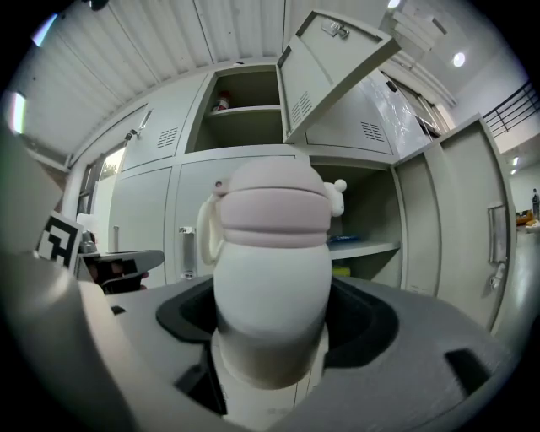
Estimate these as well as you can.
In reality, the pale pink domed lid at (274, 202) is 2.7 in wide.
